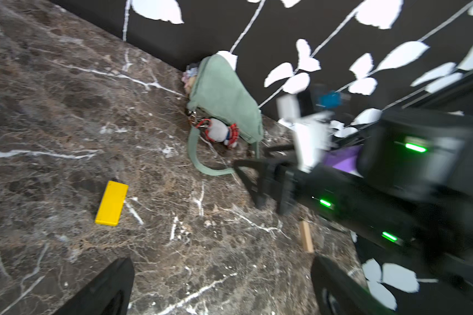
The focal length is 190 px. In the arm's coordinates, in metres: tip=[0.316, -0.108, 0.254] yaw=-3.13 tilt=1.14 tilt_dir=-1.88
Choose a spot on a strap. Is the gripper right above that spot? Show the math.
Strap: at (194, 136)
Spot straight below the gripper: (125, 278)
Error right in the picture: about 0.079 m
Error up in the picture: about 0.275 m
Picture right, in the arm's axes = (cos(yaw), sin(yaw)) = (cos(-3.13), sin(-3.13)) = (-1.000, -0.012)
Picture up, in the arm's axes = (-sin(yaw), cos(yaw)) = (0.012, -1.000)
Move = error right * picture right + error up * picture up = 0.079 * (-1.000, -0.012) + 0.275 * (0.012, -1.000) = (-0.076, -0.276) m
New position = tip + move = (0.316, -0.108) + (-0.076, -0.276) = (0.240, -0.384) m
Distance to move = sqrt((-0.076)^2 + (-0.276)^2) = 0.286 m
Lined up (within 0.02 m)? 0.286 >= 0.02, so no
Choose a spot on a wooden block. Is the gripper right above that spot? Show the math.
Wooden block: at (107, 217)
Spot straight below the gripper: (125, 278)
Error right in the picture: about -0.045 m
Error up in the picture: about 0.071 m
Picture right, in the arm's axes = (cos(yaw), sin(yaw)) = (cos(-3.13), sin(-3.13)) = (-1.000, -0.012)
Picture up, in the arm's axes = (-sin(yaw), cos(yaw)) = (0.012, -1.000)
Move = error right * picture right + error up * picture up = -0.045 * (-1.000, -0.012) + 0.071 * (0.012, -1.000) = (0.046, -0.070) m
New position = tip + move = (0.316, -0.108) + (0.046, -0.070) = (0.362, -0.178) m
Distance to move = sqrt(0.046^2 + (-0.070)^2) = 0.084 m
Lined up (within 0.02 m)? 0.084 >= 0.02, so no
